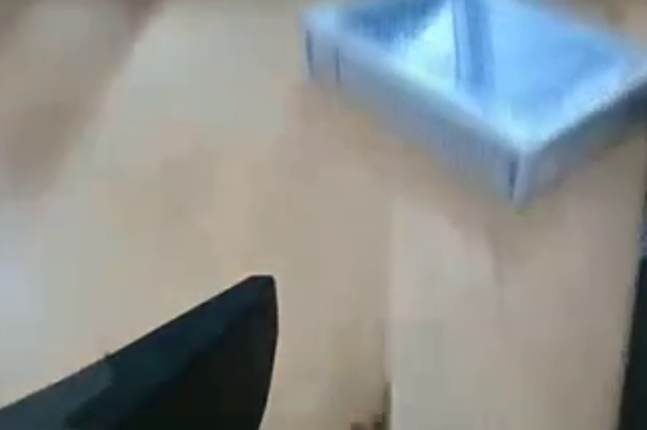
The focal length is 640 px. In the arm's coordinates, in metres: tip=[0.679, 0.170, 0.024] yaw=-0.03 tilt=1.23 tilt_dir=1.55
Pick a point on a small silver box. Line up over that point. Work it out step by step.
Small silver box: at (474, 70)
Spot straight below the gripper: (467, 386)
Offset right in the picture ≈ 0.007 m
Offset up in the picture ≈ 0.093 m
Picture right, in the arm's axes = (cos(yaw), sin(yaw)) = (cos(-0.03), sin(-0.03)) = (1.000, -0.030)
Picture up, in the arm's axes = (-sin(yaw), cos(yaw)) = (0.030, 1.000)
Move = offset right × picture right + offset up × picture up = 0.007 × (1.000, -0.030) + 0.093 × (0.030, 1.000) = (0.010, 0.093) m
Goal = tip + move = (0.679, 0.170) + (0.010, 0.093) = (0.689, 0.263) m
Length of the move = √(0.010² + 0.093²) = 0.094 m
Lined up before moving (within 0.02 m)? 0.094 ≥ 0.02, so no
